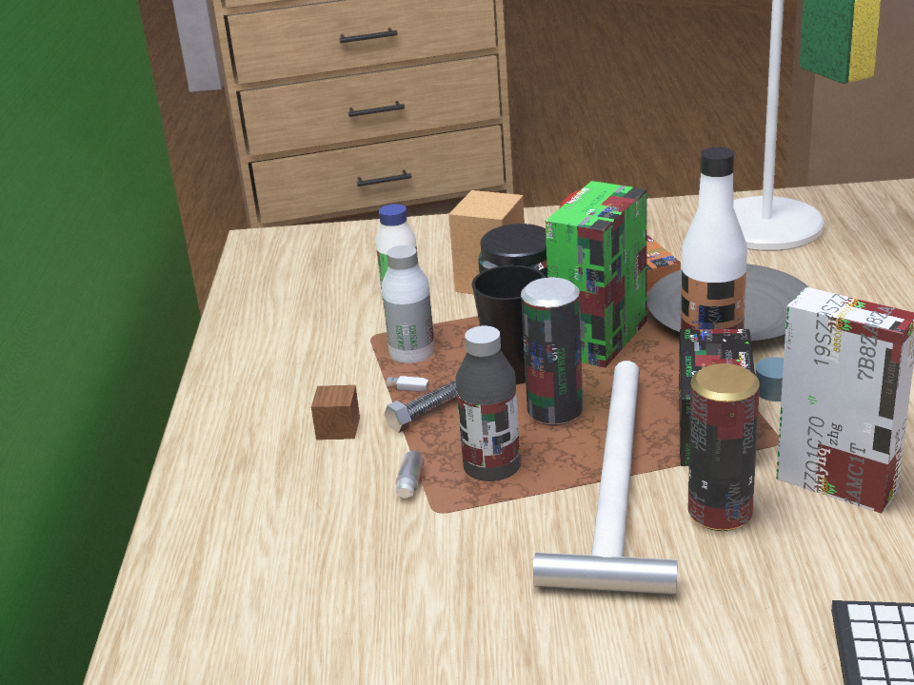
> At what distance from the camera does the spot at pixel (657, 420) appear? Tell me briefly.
About 118.7 centimeters from the camera.
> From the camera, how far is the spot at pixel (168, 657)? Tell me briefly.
It's roughly 96.0 centimeters from the lens.
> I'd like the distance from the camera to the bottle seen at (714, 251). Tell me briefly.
116.0 centimeters.
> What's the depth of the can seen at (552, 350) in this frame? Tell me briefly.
Close to 114.7 centimeters.
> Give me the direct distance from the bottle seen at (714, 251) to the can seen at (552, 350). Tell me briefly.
The distance is about 17.5 centimeters.
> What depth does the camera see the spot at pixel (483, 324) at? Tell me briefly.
Looks like 123.7 centimeters.
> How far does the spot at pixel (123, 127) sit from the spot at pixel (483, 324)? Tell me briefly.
Straight line: 48.0 centimeters.
